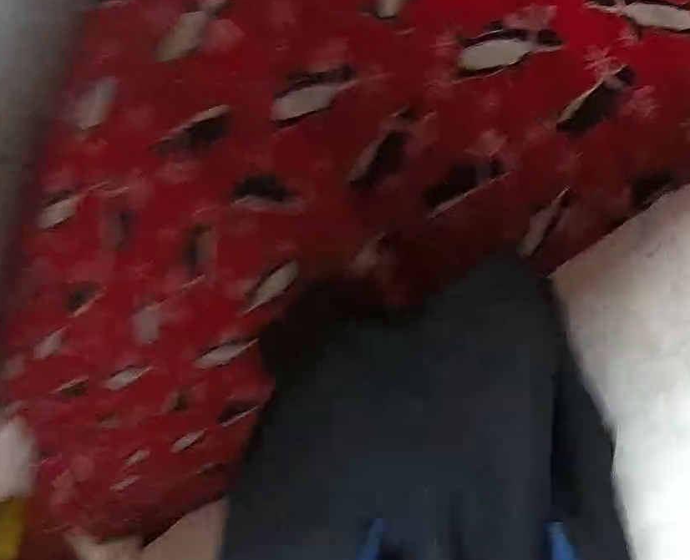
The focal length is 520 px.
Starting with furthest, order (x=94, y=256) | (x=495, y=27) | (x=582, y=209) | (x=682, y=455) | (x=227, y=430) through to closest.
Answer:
(x=227, y=430) > (x=94, y=256) > (x=582, y=209) > (x=495, y=27) > (x=682, y=455)

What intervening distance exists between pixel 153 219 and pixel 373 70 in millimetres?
168

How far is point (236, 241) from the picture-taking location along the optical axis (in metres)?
0.329

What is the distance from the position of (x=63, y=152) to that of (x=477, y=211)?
0.271m

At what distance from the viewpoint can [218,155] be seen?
0.293 meters

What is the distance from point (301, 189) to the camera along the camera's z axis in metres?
0.301

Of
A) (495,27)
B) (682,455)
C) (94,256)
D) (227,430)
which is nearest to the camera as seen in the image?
(682,455)

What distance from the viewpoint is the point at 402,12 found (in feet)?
0.754

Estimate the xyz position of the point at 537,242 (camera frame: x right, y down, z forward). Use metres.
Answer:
(0.114, -0.025, 0.296)

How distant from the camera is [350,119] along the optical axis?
10.66 inches

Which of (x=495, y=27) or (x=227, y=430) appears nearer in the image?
(x=495, y=27)

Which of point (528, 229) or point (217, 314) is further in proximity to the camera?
point (217, 314)

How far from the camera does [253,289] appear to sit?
350 millimetres

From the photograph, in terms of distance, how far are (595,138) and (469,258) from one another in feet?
0.352

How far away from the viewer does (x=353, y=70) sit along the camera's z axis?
0.253m

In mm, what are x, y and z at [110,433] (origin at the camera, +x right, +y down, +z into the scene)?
(-252, 143, 484)

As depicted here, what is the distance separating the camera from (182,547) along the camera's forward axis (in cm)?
49.3

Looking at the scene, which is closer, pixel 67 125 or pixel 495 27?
pixel 495 27

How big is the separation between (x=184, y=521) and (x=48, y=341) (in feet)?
0.920

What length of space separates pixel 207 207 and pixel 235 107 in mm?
69

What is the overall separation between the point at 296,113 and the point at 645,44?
18.4cm

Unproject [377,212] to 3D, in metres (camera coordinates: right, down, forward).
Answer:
(0.018, -0.040, 0.305)

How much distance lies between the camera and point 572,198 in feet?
0.904
